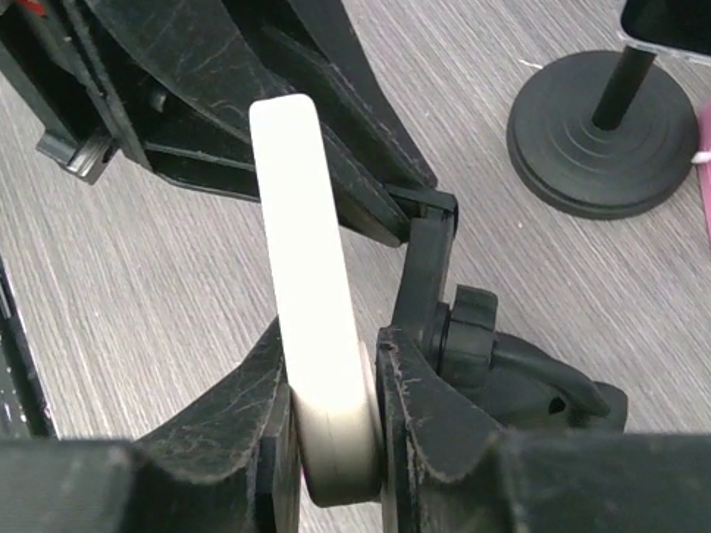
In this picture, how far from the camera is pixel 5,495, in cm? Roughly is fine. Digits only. 3
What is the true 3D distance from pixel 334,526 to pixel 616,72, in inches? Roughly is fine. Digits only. 11
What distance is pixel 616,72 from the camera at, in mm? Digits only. 334
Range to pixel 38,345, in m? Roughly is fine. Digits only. 0.40
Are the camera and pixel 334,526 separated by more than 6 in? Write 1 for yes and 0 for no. 1
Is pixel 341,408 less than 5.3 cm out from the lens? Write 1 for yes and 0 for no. 0
